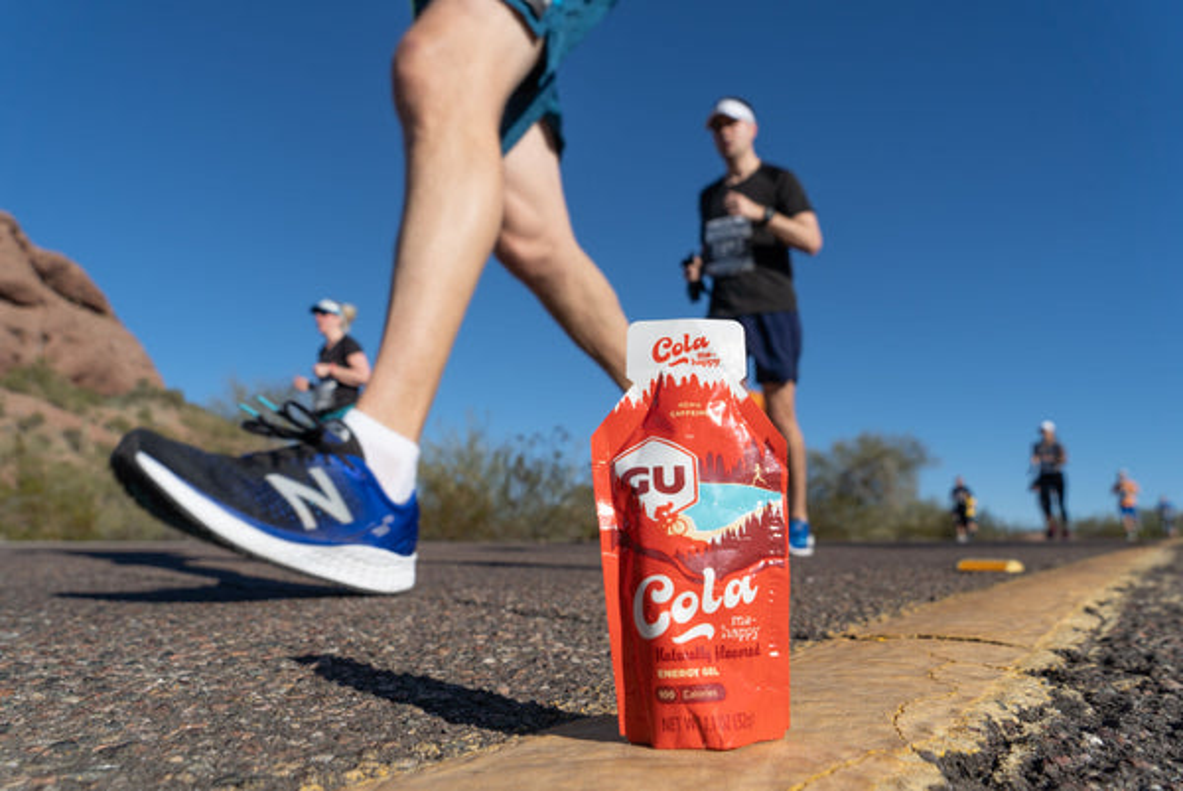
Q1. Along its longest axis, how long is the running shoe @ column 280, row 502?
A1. Roughly 28.0 centimetres.

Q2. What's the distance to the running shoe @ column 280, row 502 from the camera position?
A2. That's 91.4 centimetres.

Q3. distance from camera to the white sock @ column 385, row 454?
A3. About 94.3 centimetres from the camera.

